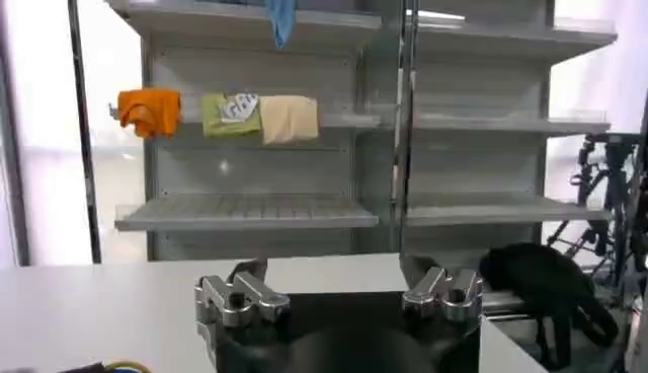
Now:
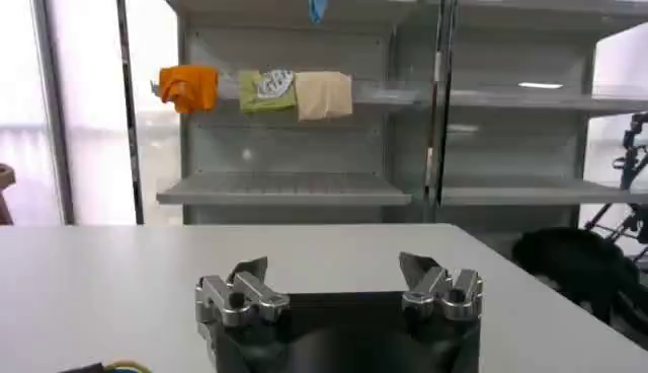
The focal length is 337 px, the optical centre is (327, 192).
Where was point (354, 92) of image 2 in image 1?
[320, 116]
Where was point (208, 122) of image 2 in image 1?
[172, 144]
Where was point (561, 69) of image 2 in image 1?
[519, 91]
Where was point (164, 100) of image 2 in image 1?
[123, 124]
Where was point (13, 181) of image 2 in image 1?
out of view
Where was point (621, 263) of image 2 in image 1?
[579, 276]
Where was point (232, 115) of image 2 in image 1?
[196, 138]
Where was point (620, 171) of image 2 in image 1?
[577, 188]
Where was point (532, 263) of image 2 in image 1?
[497, 279]
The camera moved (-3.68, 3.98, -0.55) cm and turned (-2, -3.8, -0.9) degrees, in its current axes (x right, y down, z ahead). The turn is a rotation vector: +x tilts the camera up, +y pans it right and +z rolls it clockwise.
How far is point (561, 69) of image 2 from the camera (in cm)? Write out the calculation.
Match in image 1: (519, 91)
Lens distortion: small
Without the rotation = (519, 91) rotated by (2, 3.8, 0.9) degrees = (554, 77)
Disparity in y = 77 - 69 = 8 px, too small to triangulate
Depth by eye ≈ 155.0 cm
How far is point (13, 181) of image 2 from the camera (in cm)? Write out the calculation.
Match in image 1: out of view, so can't triangulate
Depth by eye ≈ 147.4 cm
